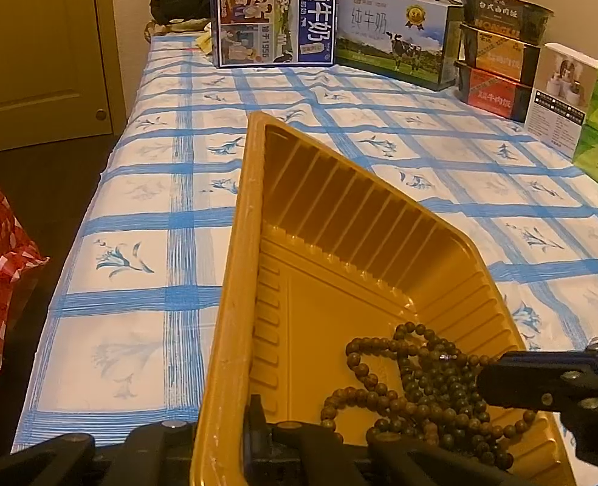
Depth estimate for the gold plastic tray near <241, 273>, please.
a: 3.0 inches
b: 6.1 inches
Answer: b
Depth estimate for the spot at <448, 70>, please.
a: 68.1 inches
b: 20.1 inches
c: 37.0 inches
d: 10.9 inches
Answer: c
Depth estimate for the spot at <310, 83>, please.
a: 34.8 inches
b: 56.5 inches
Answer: a
